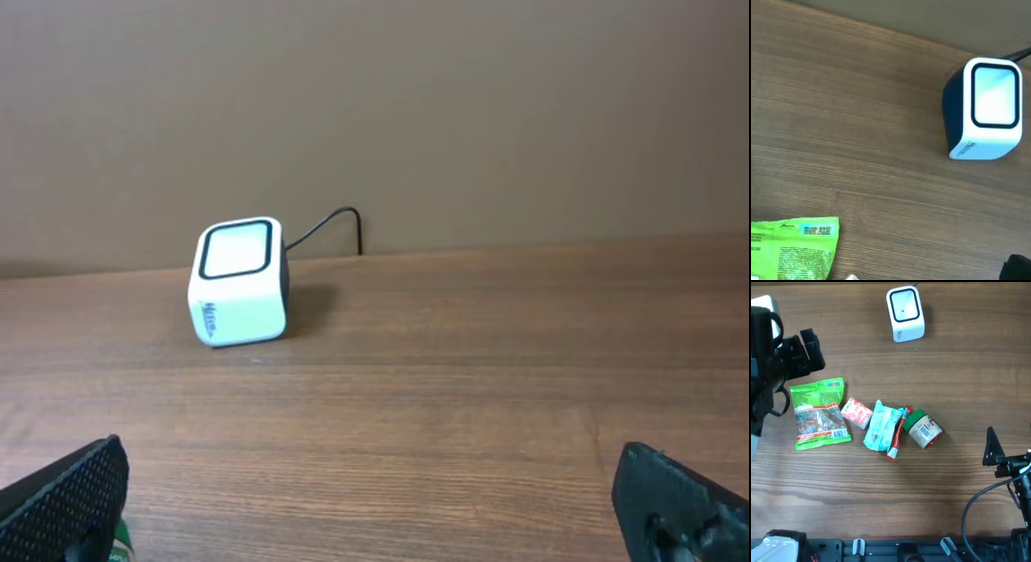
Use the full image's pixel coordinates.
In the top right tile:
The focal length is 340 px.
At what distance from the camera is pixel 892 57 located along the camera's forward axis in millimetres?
536

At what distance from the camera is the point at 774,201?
1.280 feet

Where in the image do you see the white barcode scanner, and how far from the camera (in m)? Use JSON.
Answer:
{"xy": [984, 109], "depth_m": 0.460}

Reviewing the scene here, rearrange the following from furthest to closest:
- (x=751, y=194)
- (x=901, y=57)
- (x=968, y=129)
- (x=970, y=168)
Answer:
(x=901, y=57)
(x=970, y=168)
(x=968, y=129)
(x=751, y=194)

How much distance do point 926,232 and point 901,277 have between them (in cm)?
6.7

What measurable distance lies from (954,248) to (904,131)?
172 mm

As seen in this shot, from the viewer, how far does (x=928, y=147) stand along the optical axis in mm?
495

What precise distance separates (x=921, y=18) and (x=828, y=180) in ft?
0.96

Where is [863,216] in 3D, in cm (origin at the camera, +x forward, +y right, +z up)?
(42.2, -3.6, -9.8)

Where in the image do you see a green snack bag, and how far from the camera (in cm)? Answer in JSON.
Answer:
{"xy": [776, 269], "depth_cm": 33.7}

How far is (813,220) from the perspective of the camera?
0.38 meters

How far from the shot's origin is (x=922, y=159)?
484mm

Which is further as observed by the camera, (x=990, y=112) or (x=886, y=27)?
(x=886, y=27)

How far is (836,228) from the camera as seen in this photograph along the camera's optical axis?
0.38m

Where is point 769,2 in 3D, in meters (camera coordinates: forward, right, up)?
(0.500, -0.186, 0.212)

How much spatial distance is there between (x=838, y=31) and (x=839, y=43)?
0.02 meters

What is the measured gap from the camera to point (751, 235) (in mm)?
343

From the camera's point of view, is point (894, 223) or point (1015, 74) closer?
point (894, 223)

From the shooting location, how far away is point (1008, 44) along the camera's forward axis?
57.6 cm
